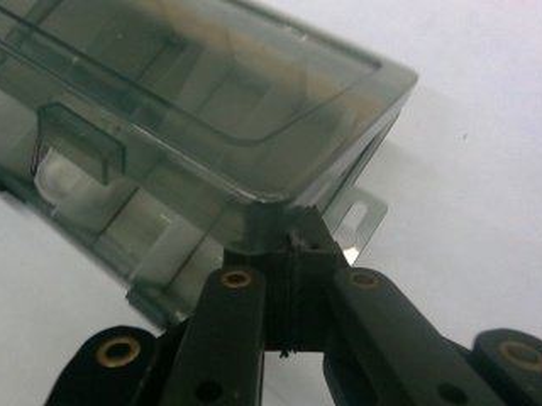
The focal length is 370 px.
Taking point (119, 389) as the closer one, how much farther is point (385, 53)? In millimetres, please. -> I'd say 172 mm.
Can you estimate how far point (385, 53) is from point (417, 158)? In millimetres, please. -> Somewhere around 68 mm.
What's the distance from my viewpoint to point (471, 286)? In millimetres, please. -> Maybe 176 mm.
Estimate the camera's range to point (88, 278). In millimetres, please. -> It's roughly 186 mm from the lens.
